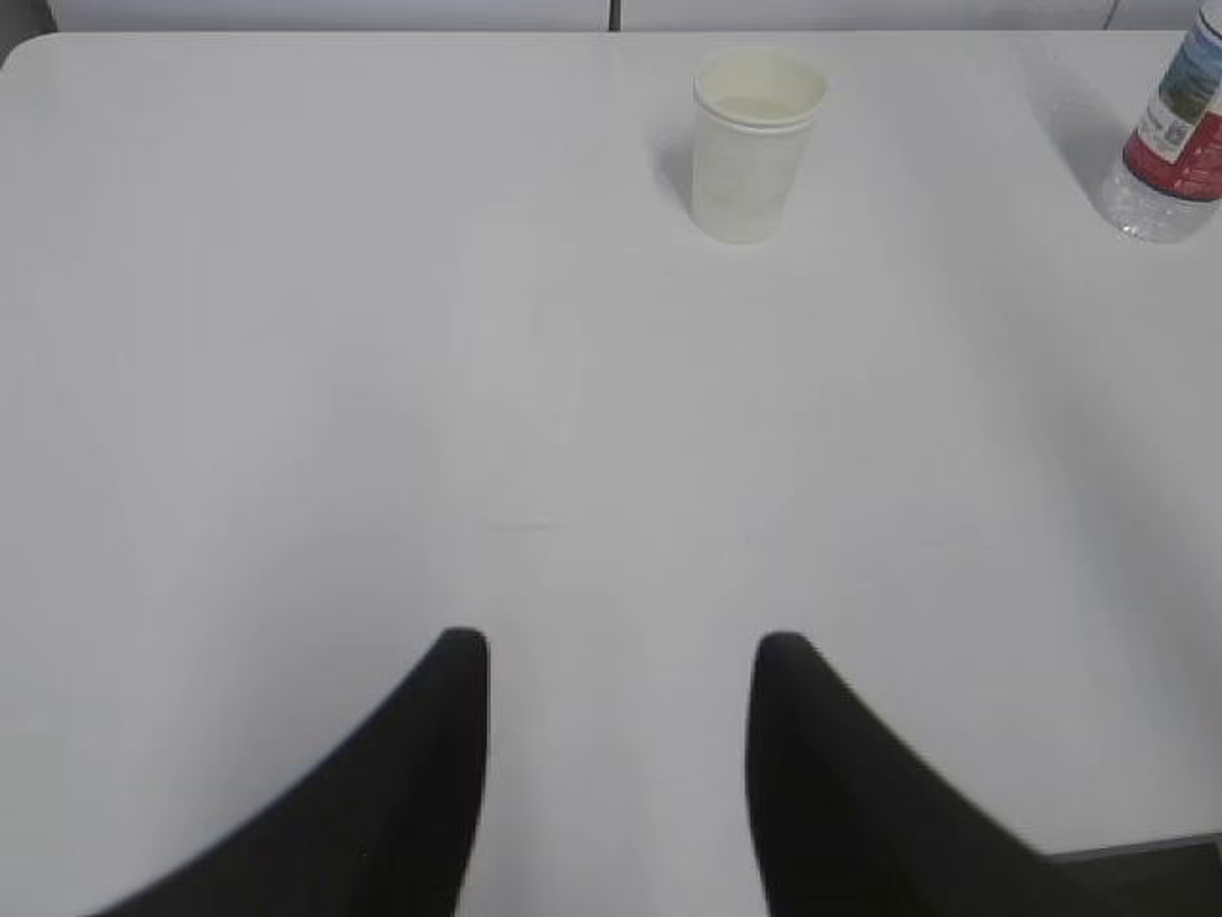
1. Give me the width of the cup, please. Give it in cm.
5.8
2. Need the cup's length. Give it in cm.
10.3
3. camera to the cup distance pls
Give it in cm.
52.6
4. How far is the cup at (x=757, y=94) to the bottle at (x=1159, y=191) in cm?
23.3
